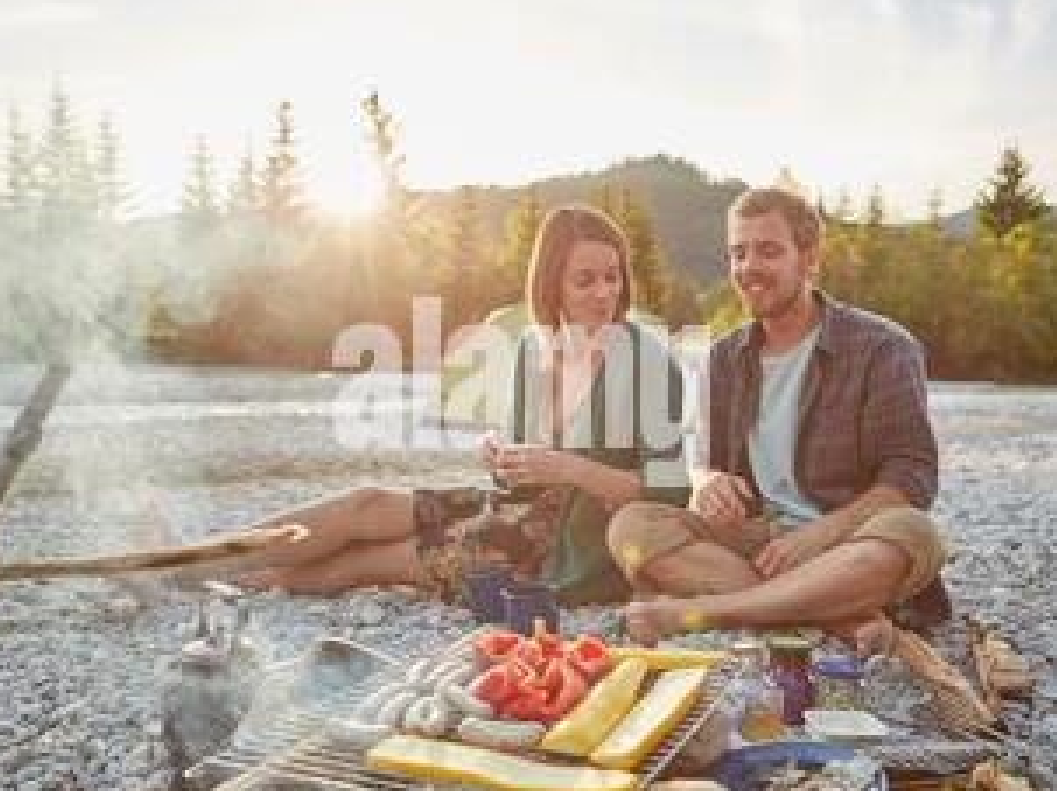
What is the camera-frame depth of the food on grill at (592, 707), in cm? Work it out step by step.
Opposite edges: (549, 754), (644, 660)
True size across the view ~ 26.9 cm
Size in the image = sqrt((644 - 549)**2 + (754 - 660)**2) = 134 px
Focal length ~ 1140 px
Distance = focal length * true size / size in the image = 1140 * 26.9 / 134 = 228.9 cm
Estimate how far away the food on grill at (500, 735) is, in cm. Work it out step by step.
Opposite edges: (455, 729), (542, 737)
True size across the view ~ 16.9 cm
Size in the image = sqrt((542 - 455)**2 + (737 - 729)**2) = 87 px
Distance = focal length * true size / size in the image = 1140 * 16.9 / 87 = 221.4 cm
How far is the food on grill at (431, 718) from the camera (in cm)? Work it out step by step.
Opposite edges: (402, 717), (463, 716)
True size across the view ~ 12.2 cm
Size in the image = sqrt((463 - 402)**2 + (717 - 716)**2) = 61 px
Distance = focal length * true size / size in the image = 1140 * 12.2 / 61 = 228.0 cm
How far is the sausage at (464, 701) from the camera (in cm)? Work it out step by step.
Opposite edges: (441, 689), (494, 712)
True size across the view ~ 11.8 cm
Size in the image = sqrt((494 - 441)**2 + (712 - 689)**2) = 58 px
Distance = focal length * true size / size in the image = 1140 * 11.8 / 58 = 231.9 cm
